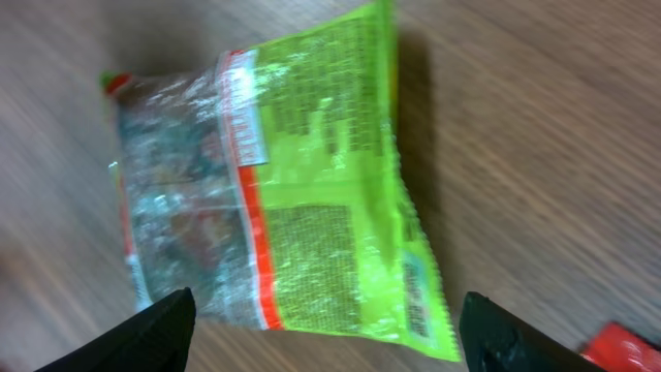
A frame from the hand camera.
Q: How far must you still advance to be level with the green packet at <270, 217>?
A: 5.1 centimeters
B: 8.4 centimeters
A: A
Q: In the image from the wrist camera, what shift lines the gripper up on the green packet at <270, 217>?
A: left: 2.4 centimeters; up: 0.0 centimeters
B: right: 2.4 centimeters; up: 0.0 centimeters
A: A
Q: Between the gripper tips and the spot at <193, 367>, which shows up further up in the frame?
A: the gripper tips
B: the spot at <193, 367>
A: A
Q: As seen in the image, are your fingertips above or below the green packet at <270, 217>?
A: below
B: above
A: A
